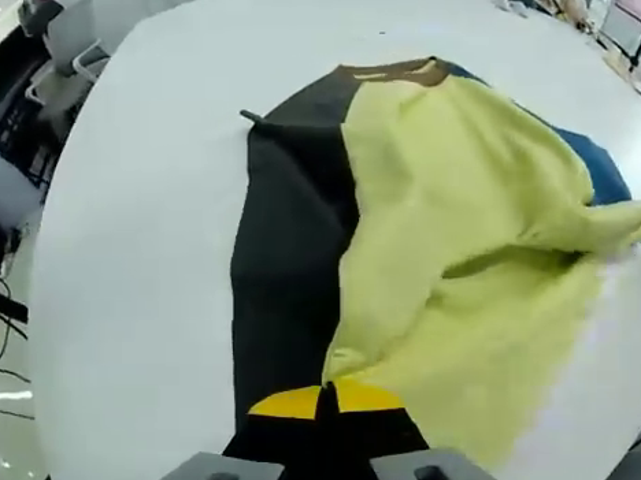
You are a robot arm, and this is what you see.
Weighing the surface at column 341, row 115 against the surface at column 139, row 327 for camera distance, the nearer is the surface at column 139, row 327.
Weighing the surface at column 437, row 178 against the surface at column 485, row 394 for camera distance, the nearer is the surface at column 485, row 394.
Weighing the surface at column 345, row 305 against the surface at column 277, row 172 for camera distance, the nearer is the surface at column 345, row 305.
